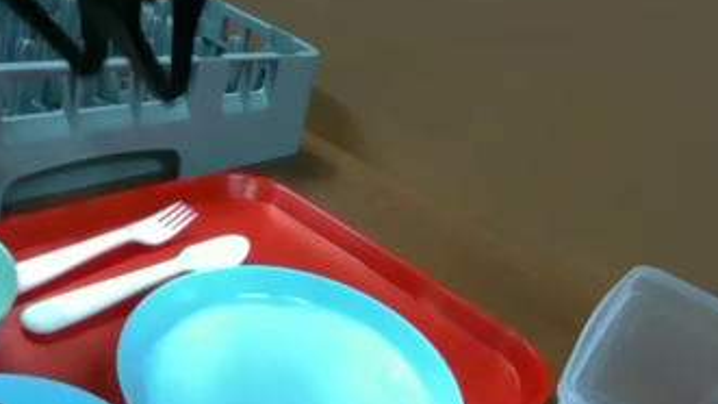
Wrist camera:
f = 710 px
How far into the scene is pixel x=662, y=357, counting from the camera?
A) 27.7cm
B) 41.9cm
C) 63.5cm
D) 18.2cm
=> B
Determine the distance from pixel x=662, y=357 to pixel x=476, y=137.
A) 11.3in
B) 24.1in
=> A
